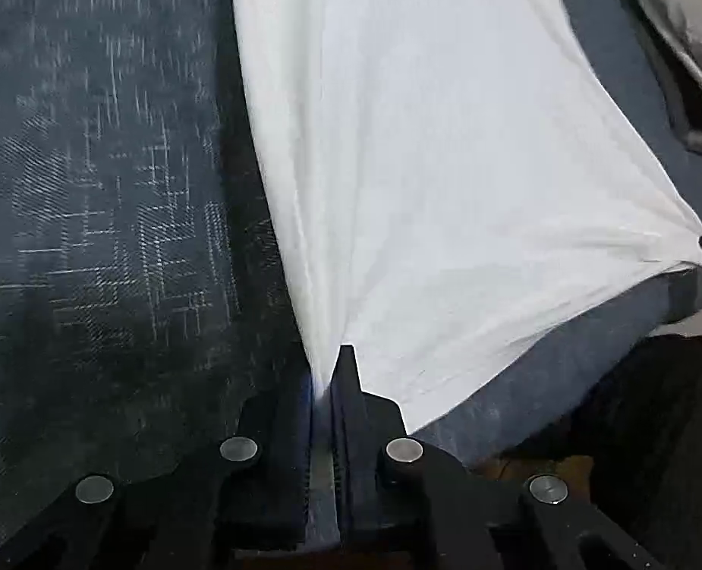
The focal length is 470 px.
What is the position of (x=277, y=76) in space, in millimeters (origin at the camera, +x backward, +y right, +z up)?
(-178, -30, 86)

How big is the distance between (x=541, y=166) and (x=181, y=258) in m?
0.26

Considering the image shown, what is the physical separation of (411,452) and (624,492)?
1.474 ft

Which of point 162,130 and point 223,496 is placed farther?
point 162,130

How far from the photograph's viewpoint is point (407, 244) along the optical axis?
222 mm

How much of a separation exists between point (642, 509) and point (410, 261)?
1.262 ft

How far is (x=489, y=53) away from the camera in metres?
0.31

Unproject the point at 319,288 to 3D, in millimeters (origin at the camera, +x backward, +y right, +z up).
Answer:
(-157, -11, -1)

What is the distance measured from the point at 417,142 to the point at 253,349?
0.14 meters

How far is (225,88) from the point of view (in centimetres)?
18.0

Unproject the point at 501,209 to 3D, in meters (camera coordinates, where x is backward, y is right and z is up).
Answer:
(-0.270, 0.092, 0.044)

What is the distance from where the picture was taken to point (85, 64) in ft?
0.47

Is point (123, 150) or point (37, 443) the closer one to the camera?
point (37, 443)

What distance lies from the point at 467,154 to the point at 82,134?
0.21 m

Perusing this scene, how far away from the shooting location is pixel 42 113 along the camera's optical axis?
0.439ft

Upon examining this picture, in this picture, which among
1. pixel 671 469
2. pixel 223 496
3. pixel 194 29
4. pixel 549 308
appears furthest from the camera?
pixel 671 469

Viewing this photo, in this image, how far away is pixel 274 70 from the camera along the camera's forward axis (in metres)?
0.18

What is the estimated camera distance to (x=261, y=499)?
0.07 meters

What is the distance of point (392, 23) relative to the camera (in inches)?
9.72

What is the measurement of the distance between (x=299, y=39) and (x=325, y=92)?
29mm

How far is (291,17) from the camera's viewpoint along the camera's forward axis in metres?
0.20

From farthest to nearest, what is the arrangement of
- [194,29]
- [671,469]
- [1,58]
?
1. [671,469]
2. [194,29]
3. [1,58]

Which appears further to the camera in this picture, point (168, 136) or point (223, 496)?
point (168, 136)
